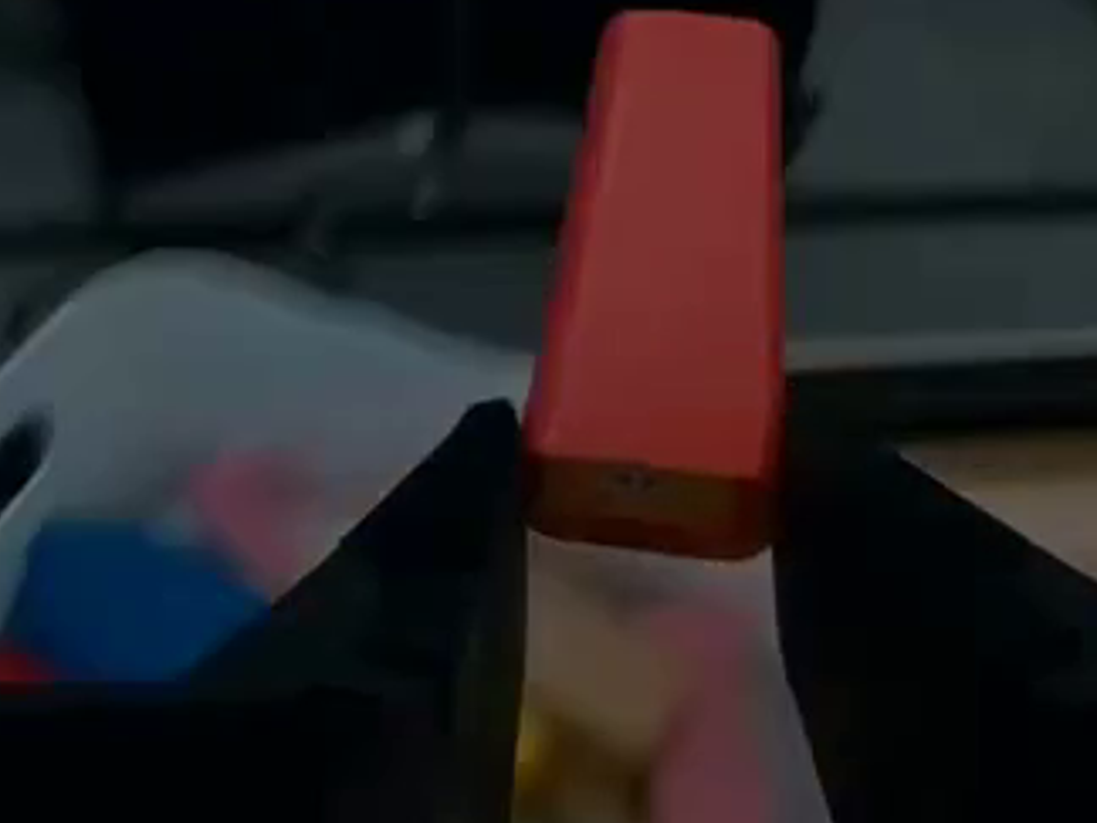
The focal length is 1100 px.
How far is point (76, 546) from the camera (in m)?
0.252
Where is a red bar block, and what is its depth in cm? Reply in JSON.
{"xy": [661, 262], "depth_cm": 11.4}
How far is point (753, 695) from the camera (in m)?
0.255
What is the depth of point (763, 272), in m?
0.114
